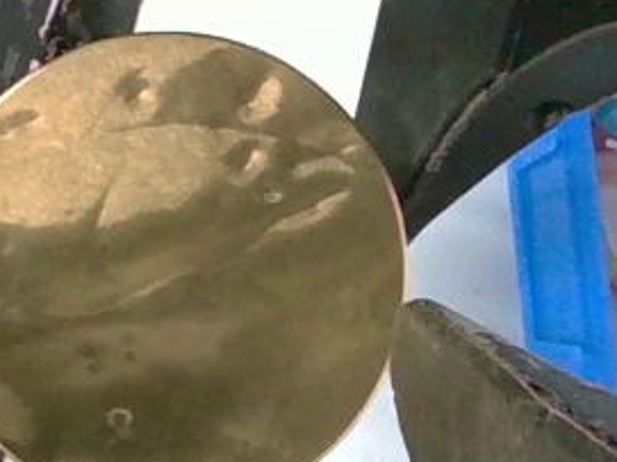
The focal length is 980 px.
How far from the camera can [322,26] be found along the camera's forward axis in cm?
40.8

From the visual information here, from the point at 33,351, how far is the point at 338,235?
5.5 cm

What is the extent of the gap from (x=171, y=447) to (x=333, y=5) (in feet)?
0.92

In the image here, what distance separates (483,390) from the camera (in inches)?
4.66

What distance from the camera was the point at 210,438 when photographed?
16.5 centimetres

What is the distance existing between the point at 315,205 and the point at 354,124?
1.6 cm

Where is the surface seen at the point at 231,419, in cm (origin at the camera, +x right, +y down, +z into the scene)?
(-1.4, 3.2, 16.6)

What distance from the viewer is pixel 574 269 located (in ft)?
1.20

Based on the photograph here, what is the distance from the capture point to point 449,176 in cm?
18.5

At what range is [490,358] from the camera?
0.12 metres

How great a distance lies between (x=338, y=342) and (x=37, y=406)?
0.170 ft

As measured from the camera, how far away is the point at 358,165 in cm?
17.4

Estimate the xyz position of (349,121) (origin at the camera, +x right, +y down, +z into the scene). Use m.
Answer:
(0.006, -0.019, 0.174)

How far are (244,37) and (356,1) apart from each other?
5.1cm

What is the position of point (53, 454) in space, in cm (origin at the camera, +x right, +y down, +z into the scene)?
(-4.2, 3.7, 15.9)

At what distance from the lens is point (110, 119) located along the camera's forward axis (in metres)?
0.16

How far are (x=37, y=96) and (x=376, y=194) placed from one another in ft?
0.20

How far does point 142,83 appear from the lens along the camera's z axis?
0.540 feet
